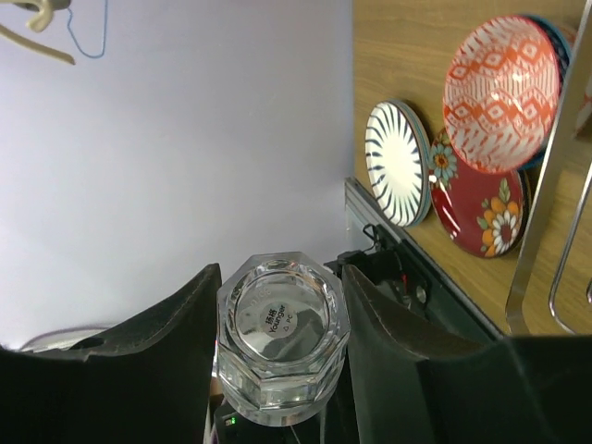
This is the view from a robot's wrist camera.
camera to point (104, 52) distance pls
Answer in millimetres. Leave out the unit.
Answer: 647
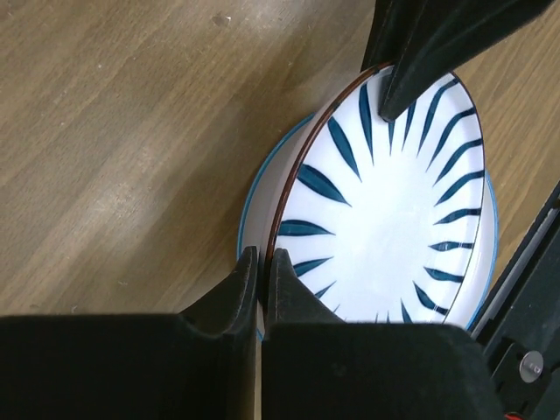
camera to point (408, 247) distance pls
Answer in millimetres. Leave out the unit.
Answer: 231
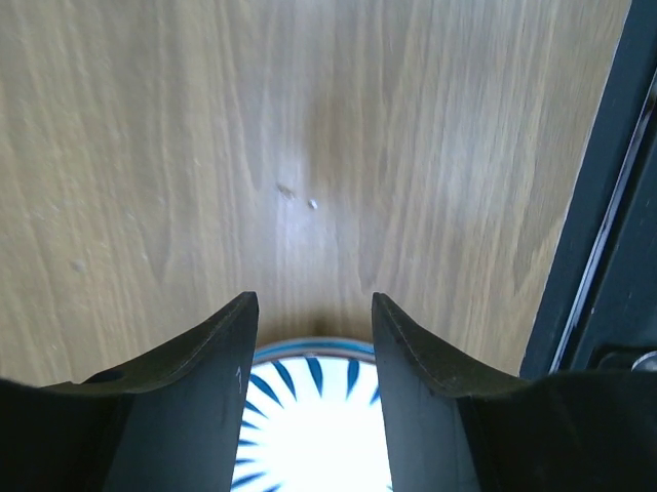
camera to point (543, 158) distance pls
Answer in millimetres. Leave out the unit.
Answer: 217
